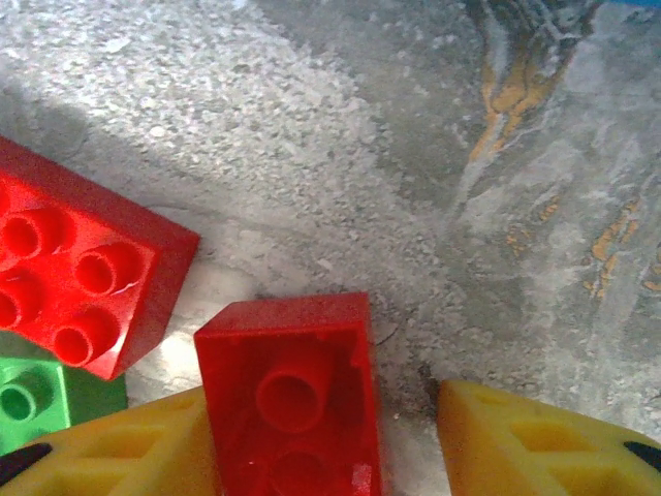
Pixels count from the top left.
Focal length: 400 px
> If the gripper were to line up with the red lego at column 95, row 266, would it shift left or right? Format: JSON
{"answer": "left"}
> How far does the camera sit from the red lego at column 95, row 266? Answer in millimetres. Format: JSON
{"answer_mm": 78}
